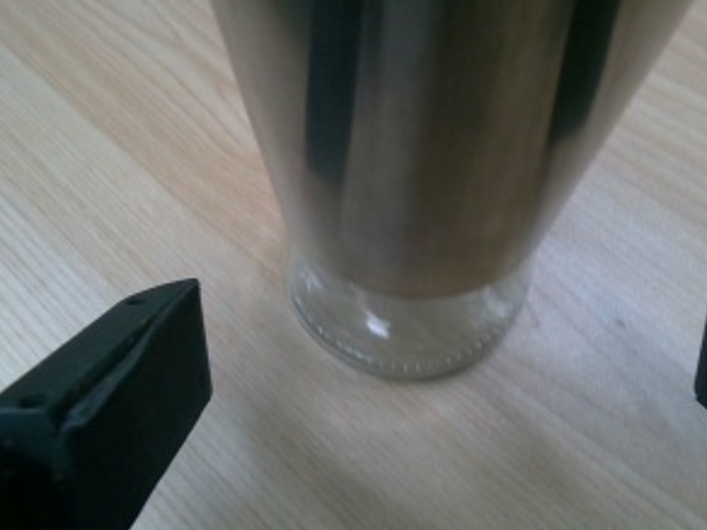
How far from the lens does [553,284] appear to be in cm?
13.8

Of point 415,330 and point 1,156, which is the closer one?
point 415,330

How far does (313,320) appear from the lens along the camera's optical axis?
5.39 inches

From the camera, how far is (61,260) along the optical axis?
0.15m

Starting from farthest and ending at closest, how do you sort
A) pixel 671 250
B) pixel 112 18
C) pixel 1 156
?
pixel 112 18, pixel 1 156, pixel 671 250

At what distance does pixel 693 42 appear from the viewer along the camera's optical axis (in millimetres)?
170

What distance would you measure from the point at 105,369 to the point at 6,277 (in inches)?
3.99

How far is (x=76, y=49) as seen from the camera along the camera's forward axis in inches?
6.99

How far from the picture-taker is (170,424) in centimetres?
7.7

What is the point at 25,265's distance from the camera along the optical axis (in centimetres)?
14.7

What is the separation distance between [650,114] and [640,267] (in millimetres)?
55

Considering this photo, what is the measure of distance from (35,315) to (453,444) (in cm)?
11.0

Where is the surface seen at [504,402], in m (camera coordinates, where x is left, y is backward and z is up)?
(-0.037, -0.126, -0.034)

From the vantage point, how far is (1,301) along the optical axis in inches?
5.65

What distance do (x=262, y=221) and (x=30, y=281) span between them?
62mm

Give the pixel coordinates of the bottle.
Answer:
[422,151]

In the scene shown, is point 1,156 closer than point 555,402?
No

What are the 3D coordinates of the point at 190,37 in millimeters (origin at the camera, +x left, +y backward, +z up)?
(53, -178, 75)
